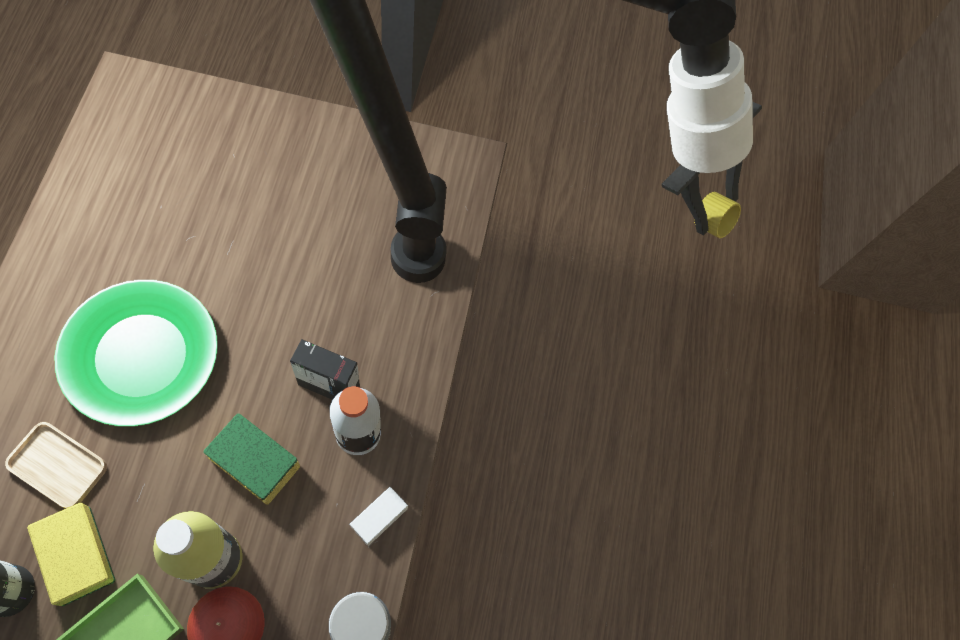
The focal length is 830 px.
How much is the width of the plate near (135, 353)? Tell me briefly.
Maybe 18.3 cm.
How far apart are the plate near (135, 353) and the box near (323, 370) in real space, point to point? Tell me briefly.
Estimated: 25.2 cm.
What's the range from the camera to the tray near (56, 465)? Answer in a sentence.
The tray near (56, 465) sits about 94.0 cm away.
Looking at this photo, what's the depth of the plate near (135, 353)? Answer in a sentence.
It's 99.7 cm away.
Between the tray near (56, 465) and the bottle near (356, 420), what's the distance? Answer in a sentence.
The distance is about 35.9 cm.
